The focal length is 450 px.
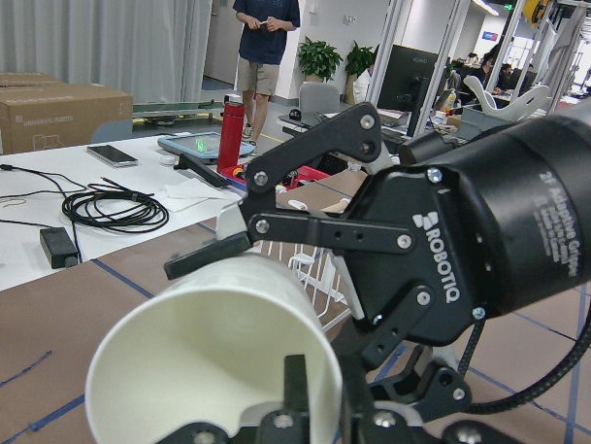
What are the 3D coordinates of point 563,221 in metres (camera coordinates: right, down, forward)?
(0.099, 0.000, 0.168)

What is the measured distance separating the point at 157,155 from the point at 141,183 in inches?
9.69

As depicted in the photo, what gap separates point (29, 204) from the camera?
3.322 ft

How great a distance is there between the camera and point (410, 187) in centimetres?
18.4

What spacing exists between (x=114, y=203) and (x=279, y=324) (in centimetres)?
98.6

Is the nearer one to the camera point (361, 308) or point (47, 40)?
point (361, 308)

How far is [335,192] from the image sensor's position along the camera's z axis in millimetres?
1257

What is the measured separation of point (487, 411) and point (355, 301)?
0.10 metres

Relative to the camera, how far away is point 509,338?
782mm

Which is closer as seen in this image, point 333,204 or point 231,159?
point 333,204

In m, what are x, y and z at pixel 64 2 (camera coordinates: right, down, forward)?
(-1.731, -1.645, 3.344)

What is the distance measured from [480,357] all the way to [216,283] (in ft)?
2.23

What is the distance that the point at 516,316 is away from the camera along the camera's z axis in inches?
33.69

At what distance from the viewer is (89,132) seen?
9.759ft

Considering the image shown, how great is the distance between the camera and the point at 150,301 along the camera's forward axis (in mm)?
158

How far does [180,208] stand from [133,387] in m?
1.00

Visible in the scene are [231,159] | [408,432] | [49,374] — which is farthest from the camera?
[231,159]

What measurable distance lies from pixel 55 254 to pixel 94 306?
0.775 ft

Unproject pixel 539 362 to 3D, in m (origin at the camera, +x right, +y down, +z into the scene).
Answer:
(0.397, 0.229, 0.735)

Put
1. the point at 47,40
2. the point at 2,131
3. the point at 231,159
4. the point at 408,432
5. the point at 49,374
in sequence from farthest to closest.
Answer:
the point at 47,40 > the point at 2,131 > the point at 231,159 > the point at 49,374 > the point at 408,432

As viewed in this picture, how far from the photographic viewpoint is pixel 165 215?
3.577 feet

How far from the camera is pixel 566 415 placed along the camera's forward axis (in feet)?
2.09
